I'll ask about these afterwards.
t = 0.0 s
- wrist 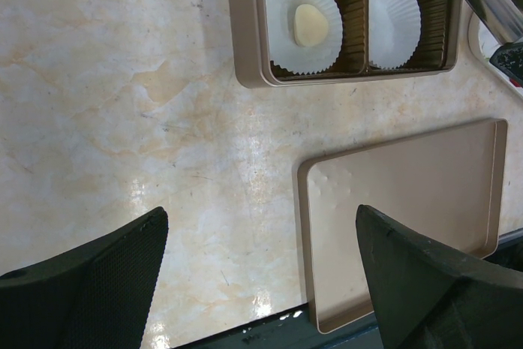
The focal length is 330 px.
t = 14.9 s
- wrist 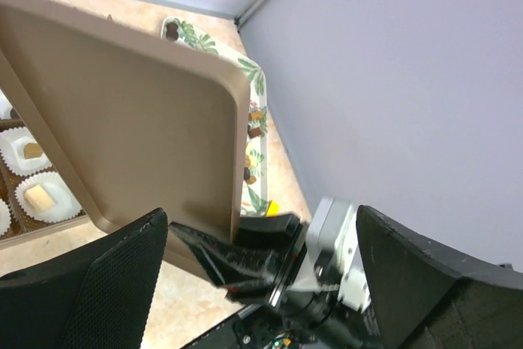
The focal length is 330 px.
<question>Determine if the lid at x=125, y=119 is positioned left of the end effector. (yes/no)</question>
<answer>Yes.</answer>
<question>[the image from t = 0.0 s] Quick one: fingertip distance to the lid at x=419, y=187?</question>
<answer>Distance is 320mm.</answer>
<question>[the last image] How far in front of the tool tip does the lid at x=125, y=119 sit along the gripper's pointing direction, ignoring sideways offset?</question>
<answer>Roughly 98mm.</answer>
